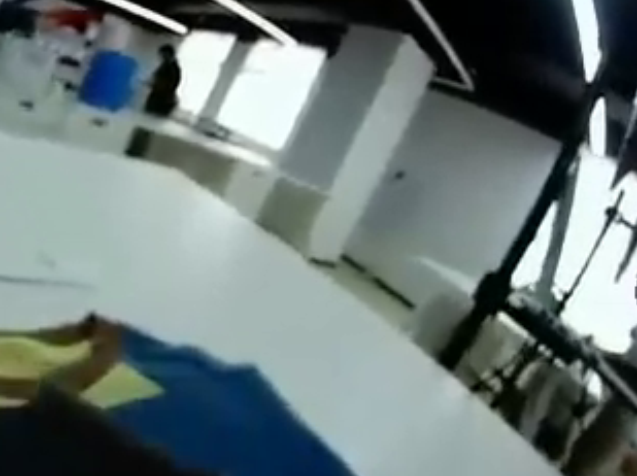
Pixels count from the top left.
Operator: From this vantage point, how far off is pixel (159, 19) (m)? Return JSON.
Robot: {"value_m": 5.65}
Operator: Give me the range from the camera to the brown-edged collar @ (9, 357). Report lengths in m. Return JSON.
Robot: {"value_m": 0.18}
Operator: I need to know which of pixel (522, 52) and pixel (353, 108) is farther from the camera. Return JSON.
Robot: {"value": "pixel (353, 108)"}
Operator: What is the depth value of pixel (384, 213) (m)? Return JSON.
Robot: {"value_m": 5.13}
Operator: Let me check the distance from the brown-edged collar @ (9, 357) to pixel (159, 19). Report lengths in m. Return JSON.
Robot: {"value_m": 6.74}
